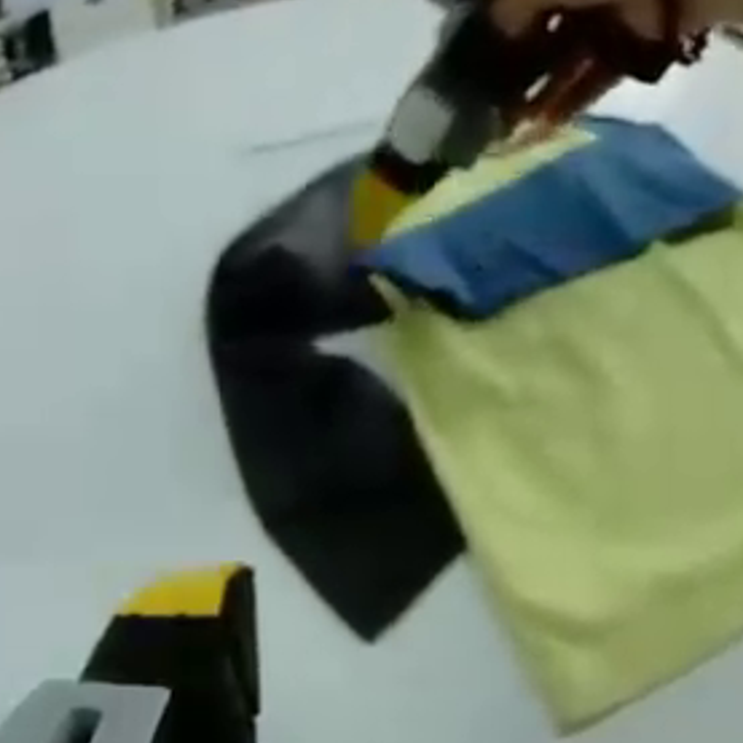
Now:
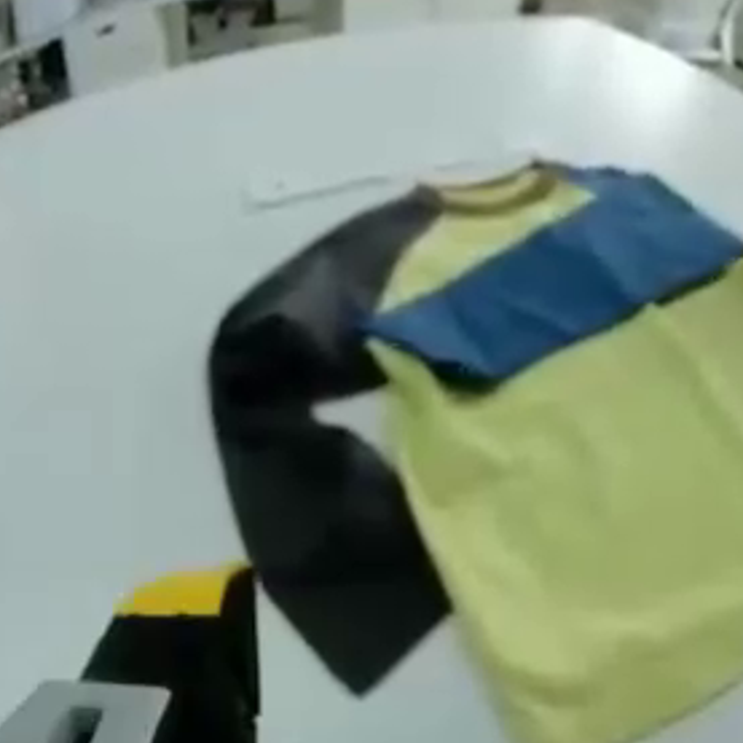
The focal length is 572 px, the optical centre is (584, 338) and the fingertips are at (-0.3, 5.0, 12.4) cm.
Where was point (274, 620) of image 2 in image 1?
[276, 567]
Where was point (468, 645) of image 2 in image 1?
[482, 581]
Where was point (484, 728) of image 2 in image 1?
[503, 669]
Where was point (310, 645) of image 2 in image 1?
[315, 588]
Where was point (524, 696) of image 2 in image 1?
[544, 634]
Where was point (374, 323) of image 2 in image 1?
[372, 256]
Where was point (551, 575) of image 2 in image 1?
[566, 506]
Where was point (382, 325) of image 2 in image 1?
[380, 259]
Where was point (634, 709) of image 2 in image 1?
[660, 645]
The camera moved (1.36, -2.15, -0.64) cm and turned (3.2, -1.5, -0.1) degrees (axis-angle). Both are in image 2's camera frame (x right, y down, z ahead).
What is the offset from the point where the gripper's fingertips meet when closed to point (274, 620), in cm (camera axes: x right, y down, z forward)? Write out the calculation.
Match in image 1: (276, 567)
Lens distortion: too large to triangulate
Estimated depth ≈ 20.3 cm
Right of the camera ≈ -13.7 cm
Down from the camera ≈ 12.5 cm
From the fingertips = (right, down, depth) - fingertips = (-13.7, 12.5, 20.3) - (-0.3, 5.0, 12.4) = (-13.4, 7.5, 7.9) cm
Between the fingers? no
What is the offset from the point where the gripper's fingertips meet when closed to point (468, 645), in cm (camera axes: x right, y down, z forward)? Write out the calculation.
Match in image 1: (482, 581)
Lens distortion: too large to triangulate
Estimated depth ≈ 21.4 cm
Right of the camera ≈ -5.0 cm
Down from the camera ≈ 13.0 cm
From the fingertips = (right, down, depth) - fingertips = (-5.0, 13.0, 21.4) - (-0.3, 5.0, 12.4) = (-4.7, 8.0, 9.0) cm
Between the fingers? no
